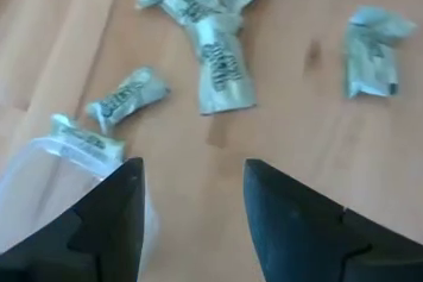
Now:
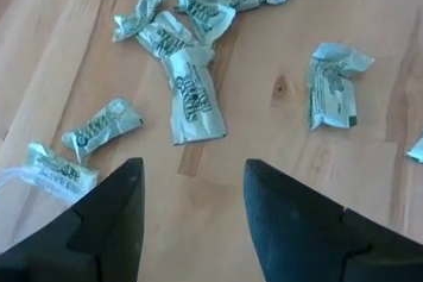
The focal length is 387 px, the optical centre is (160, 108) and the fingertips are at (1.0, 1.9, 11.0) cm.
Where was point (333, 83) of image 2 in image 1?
[372, 50]
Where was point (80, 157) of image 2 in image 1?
[105, 128]
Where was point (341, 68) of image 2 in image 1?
[380, 34]
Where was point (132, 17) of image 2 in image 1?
out of view
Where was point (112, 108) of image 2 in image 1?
[137, 78]
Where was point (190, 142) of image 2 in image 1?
[219, 112]
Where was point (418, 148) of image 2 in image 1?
out of view
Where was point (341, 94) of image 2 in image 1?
[380, 61]
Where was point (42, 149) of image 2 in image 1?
[66, 120]
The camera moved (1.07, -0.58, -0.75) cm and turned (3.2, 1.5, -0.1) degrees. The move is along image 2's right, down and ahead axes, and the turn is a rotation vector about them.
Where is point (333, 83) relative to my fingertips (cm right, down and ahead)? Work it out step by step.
In image 1: (372, 50)
Lens distortion: small
With the camera's turn undone = (372, 50) rotated by (-3.2, -1.5, 0.1) degrees = (358, 73)
Parallax in x = 358 - 333 = 25 px
Pixels from centre = 358 - 160 = 198 px
Depth = (focal length * move right - pixels from centre * move ahead) / parallax = (387 * 1.07 - 198 * (-0.75)) / 25 = (414.09 - (-148.5)) / 25 = 562.59 / 25 = 22.5 cm
Right of the camera ~ 10.2 cm
Down from the camera ~ -1.4 cm
Offset = (right, down, depth) - fingertips = (10.2, -1.4, 22.5) - (1.0, 1.9, 11.0) = (9.2, -3.3, 11.5) cm
If I closed now, would that point be between the fingertips? no
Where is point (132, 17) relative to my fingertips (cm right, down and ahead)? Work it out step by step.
In image 1: out of view, so can't triangulate
Depth ~ 27.8 cm
Right of the camera = (x - centre x) * depth / focal length = (132 - 160) * 27.8 / 387 = -2.0 cm
Down from the camera = (y - centre y) * depth / focal length = (17 - 108) * 27.8 / 387 = -6.5 cm
Offset = (right, down, depth) - fingertips = (-2.0, -6.5, 27.8) - (1.0, 1.9, 11.0) = (-3.0, -8.4, 16.8) cm
If I closed now, would that point be between the fingertips? no
